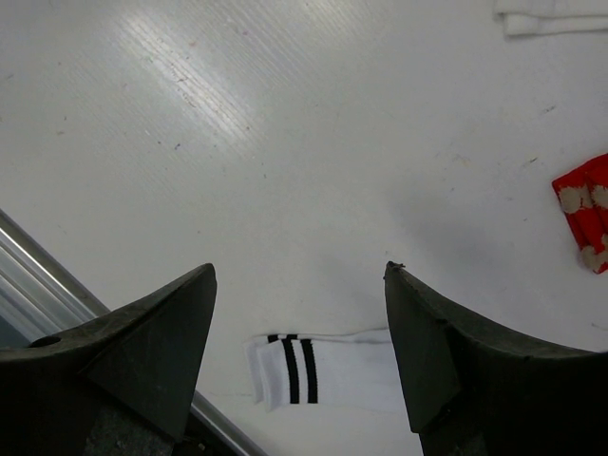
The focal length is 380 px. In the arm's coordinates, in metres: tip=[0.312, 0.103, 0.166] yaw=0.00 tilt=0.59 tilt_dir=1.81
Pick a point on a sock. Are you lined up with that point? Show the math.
Sock: at (376, 336)
Going straight down, the gripper lands at: (338, 191)
Offset right in the image ≈ 0.036 m
Offset up in the image ≈ -0.127 m
Image right, in the arm's axes = (cos(yaw), sin(yaw)) = (cos(0.00), sin(0.00)) = (1.000, 0.000)
Image up, in the arm's axes = (-sin(yaw), cos(yaw)) = (0.000, 1.000)
Move = offset right × image right + offset up × image up = 0.036 × (1.000, 0.000) + (-0.127) × (0.000, 1.000) = (0.036, -0.127) m
Goal = tip + move = (0.312, 0.103) + (0.036, -0.127) = (0.348, -0.024) m
Distance to move = √(0.036² + (-0.127)²) = 0.132 m
Lined up (within 0.02 m)? 0.132 ≥ 0.02, so no
